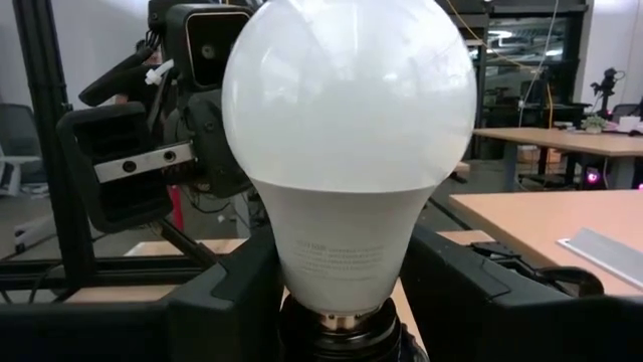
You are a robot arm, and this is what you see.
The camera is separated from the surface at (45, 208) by one hundred three inches.
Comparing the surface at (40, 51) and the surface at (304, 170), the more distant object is the surface at (40, 51).
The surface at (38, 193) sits one hundred four inches from the camera.
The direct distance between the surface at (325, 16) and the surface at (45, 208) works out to one hundred thirty-four inches.
